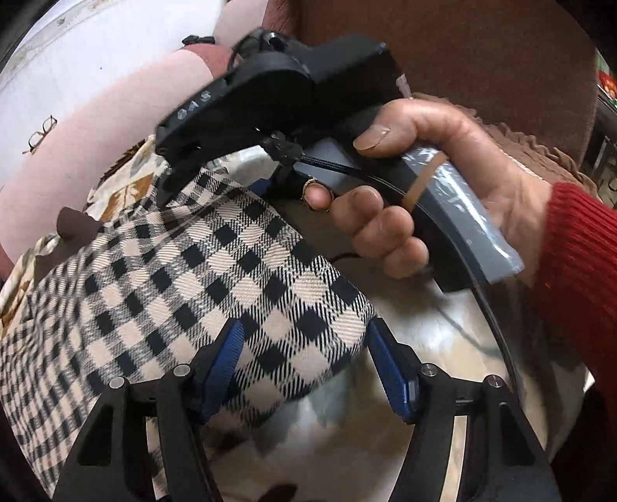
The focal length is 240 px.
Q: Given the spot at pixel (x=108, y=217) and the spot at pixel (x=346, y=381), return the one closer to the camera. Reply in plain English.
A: Closer: the spot at pixel (x=346, y=381)
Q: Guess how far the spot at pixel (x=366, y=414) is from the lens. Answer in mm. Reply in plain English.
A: 101mm from the camera.
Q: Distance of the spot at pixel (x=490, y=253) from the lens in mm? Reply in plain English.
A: I'd estimate 81mm.
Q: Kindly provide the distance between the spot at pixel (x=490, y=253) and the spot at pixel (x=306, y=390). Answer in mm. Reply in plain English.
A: Roughly 105mm in a straight line.
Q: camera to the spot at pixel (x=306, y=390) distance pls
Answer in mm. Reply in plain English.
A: The depth is 101mm.
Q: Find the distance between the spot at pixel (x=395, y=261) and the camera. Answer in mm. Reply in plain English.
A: 106mm, roughly.
